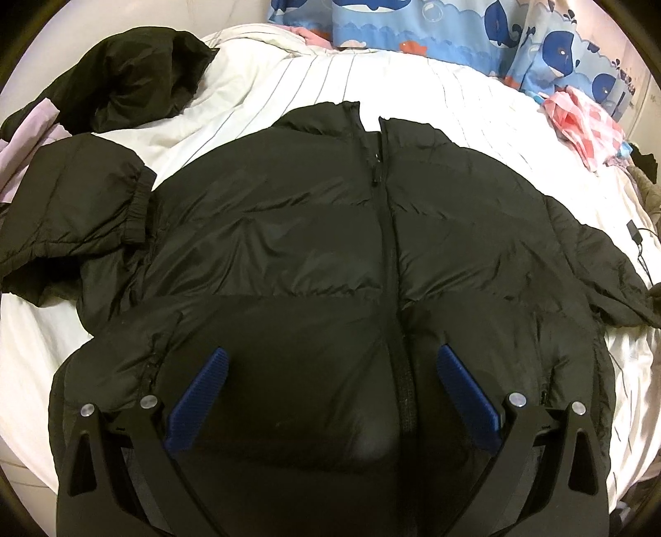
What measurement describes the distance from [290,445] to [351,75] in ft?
2.247

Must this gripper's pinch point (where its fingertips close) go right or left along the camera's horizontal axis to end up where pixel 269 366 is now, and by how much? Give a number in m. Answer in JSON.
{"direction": "left", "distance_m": 0.031}

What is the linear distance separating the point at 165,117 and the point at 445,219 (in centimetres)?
50.4

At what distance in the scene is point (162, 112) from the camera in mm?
307

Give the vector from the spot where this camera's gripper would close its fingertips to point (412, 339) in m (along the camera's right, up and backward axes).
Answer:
(0.048, -0.002, -0.011)

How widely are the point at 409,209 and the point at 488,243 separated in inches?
3.35

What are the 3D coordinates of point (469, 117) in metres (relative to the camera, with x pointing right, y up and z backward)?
(0.310, 0.353, -0.423)

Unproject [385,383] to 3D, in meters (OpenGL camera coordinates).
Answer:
(0.028, -0.055, -0.121)

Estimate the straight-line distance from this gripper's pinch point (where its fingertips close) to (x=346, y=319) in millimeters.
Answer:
21

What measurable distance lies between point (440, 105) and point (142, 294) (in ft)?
2.056

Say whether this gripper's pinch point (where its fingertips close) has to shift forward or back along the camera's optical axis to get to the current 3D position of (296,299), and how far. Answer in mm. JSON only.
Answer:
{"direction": "forward", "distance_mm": 27}

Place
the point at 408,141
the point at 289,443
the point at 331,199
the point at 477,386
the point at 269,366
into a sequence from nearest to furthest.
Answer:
the point at 477,386 → the point at 289,443 → the point at 269,366 → the point at 331,199 → the point at 408,141

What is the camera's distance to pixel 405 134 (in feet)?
0.972

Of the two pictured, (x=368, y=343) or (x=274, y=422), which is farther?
(x=368, y=343)

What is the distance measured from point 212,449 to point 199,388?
4.7 cm

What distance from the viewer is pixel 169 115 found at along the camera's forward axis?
1.145ft

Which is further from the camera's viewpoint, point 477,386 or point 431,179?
point 431,179

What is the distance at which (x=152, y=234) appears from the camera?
0.674ft

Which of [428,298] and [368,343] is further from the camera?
[428,298]

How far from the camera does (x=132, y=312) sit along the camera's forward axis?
13.7cm

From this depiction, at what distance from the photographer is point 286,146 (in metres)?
0.260

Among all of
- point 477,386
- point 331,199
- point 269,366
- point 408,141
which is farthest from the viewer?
point 408,141

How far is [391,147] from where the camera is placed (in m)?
0.292

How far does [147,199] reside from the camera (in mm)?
192

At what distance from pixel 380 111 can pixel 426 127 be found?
15.6cm

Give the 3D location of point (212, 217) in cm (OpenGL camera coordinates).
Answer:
(-10.3, 5.2, -20.3)

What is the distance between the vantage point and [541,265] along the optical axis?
20.1 centimetres
